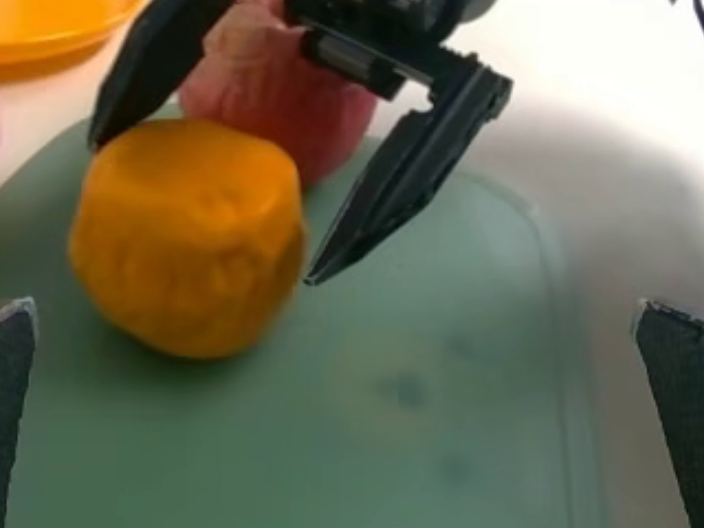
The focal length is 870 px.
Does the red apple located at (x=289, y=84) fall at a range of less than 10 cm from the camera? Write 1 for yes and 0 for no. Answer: 0
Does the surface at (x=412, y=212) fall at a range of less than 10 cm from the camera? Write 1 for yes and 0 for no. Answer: 0
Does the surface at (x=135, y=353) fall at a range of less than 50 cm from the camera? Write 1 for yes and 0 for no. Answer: 1
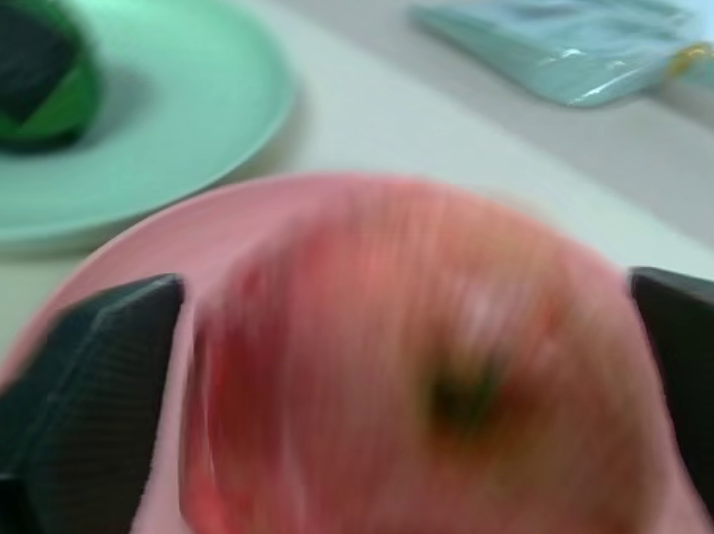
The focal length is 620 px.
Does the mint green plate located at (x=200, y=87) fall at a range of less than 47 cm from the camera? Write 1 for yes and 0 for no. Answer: 1
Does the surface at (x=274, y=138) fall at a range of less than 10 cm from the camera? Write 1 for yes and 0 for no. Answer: 0
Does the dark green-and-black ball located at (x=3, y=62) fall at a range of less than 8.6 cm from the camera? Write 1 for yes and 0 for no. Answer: 0
